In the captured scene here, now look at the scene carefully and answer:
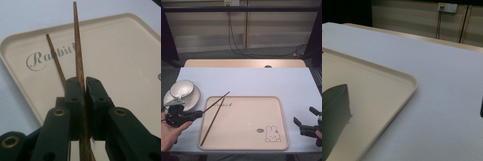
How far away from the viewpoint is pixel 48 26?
267mm

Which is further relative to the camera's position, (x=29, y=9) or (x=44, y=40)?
(x=29, y=9)

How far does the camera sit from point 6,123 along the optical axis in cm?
15.3

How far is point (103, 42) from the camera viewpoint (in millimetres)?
301

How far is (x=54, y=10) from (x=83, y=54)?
0.125m

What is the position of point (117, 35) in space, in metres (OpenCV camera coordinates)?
(0.083, -0.102, 0.337)

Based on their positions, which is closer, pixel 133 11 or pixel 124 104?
pixel 124 104

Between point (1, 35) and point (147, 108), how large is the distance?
26.1 centimetres

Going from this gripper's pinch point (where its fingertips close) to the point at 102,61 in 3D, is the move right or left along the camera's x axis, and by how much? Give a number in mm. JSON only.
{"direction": "right", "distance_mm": 39}

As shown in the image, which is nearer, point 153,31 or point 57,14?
point 57,14

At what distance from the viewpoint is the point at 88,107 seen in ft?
0.293

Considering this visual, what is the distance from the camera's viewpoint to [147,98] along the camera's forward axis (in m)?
0.262

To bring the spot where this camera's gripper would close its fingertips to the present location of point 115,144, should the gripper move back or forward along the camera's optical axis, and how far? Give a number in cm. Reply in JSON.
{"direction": "back", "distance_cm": 4.3}

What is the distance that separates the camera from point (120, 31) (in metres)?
0.350

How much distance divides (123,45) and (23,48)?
0.211 meters

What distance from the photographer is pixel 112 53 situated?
0.959 ft

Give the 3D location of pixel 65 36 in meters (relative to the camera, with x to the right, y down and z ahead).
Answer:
(-0.027, -0.082, 0.268)

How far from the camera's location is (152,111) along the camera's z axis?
0.250m

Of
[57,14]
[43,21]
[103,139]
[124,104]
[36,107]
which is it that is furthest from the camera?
[57,14]

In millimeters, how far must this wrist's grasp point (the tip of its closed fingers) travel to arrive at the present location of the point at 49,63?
120

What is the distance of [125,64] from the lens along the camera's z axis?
0.290 m

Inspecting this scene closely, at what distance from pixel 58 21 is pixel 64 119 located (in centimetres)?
26.2

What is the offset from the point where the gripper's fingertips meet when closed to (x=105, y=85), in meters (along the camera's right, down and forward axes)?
(0.040, 0.001, 0.125)

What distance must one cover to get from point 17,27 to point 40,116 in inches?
6.21

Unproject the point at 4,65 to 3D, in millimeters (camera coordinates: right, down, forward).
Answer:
(-103, -20, 189)

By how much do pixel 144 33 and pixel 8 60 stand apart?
1.127 feet

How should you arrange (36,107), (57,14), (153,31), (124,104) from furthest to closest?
(153,31) → (57,14) → (124,104) → (36,107)
